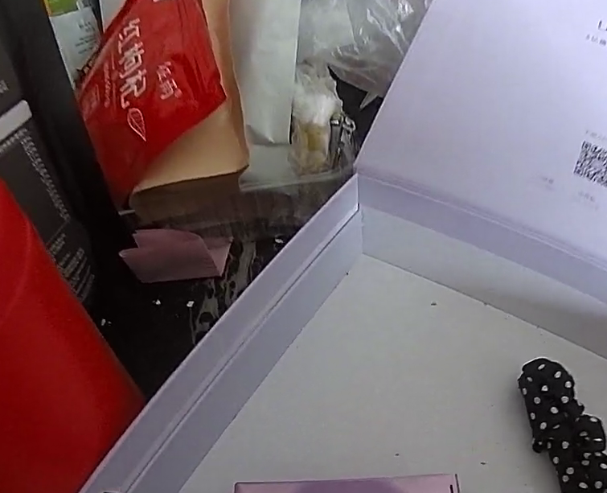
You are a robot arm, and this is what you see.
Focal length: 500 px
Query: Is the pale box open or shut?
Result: The pale box is open.
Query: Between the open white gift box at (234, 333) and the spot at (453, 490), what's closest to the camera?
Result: The spot at (453, 490)
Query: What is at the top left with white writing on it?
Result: It is a red packet with white Chinese characters.
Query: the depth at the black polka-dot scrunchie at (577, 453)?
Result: 0.167 metres
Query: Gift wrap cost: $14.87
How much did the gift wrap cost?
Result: $14.87
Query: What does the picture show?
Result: An open pale box holding a black fabric item with white dots sits in front of a cluttered area with a red packet, paper and clear plastic bags.
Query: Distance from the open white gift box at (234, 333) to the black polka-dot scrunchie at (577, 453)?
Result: 0.152 metres
